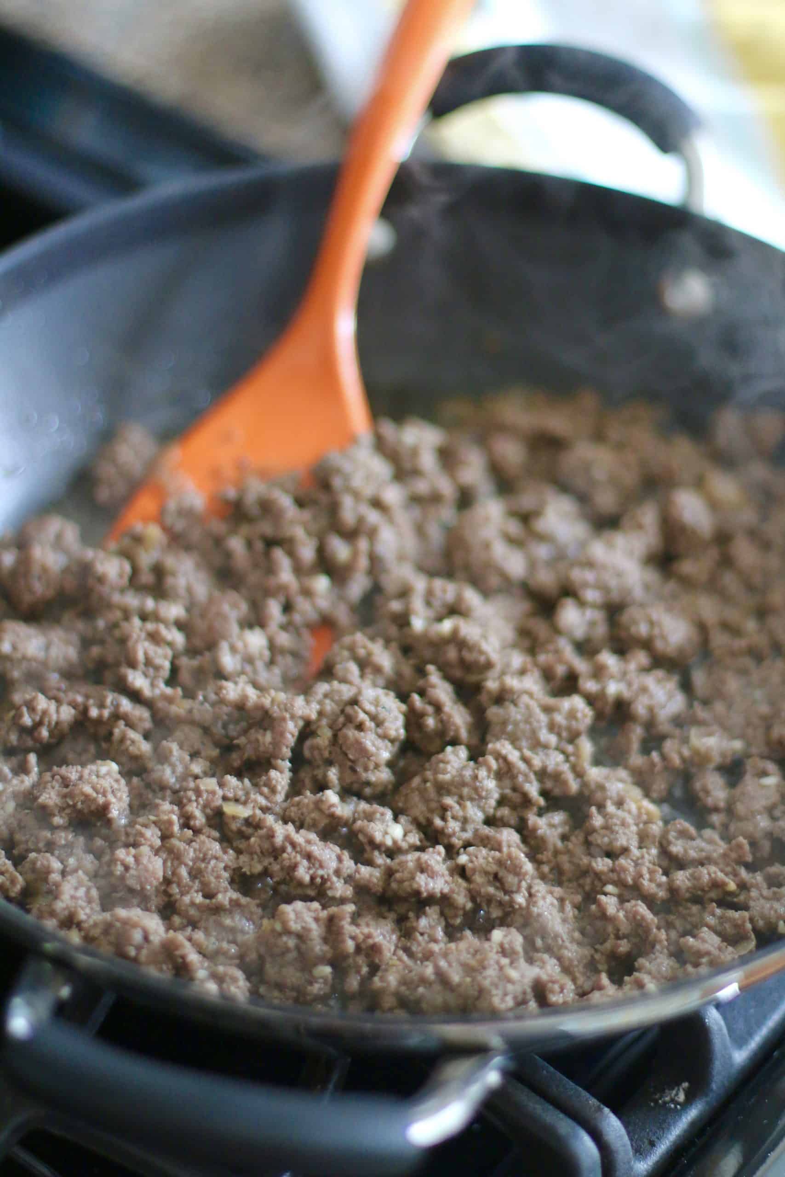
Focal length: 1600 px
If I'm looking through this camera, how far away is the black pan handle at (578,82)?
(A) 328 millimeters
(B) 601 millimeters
(B)
